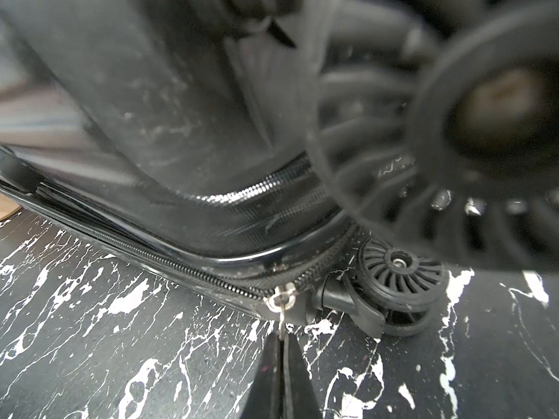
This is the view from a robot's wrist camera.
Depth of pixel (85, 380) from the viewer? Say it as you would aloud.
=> one hundred ninety-seven millimetres
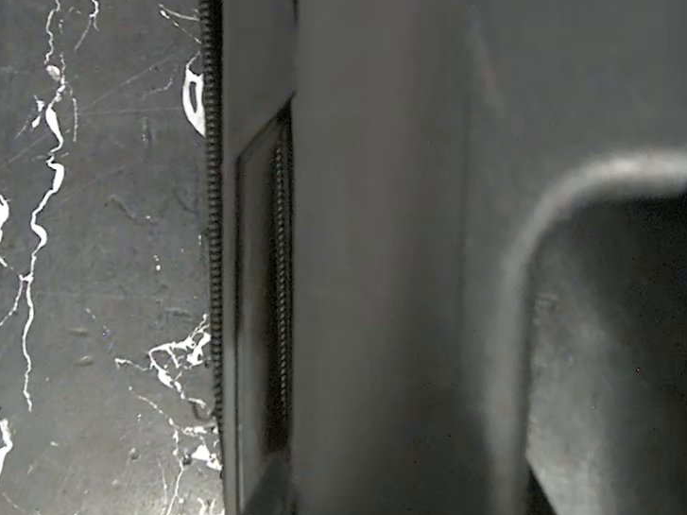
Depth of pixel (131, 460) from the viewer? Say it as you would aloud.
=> two hundred eighty-four millimetres
